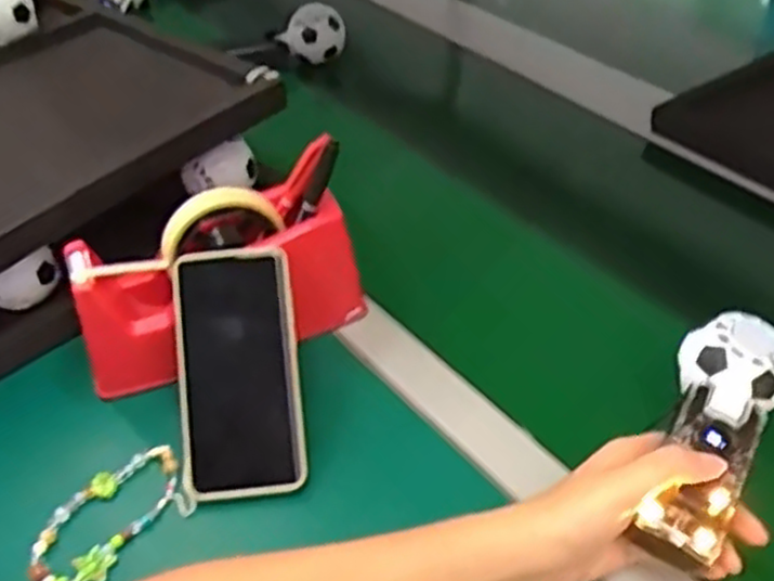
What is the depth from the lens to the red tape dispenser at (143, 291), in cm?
56.2
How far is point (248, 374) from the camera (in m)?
0.515
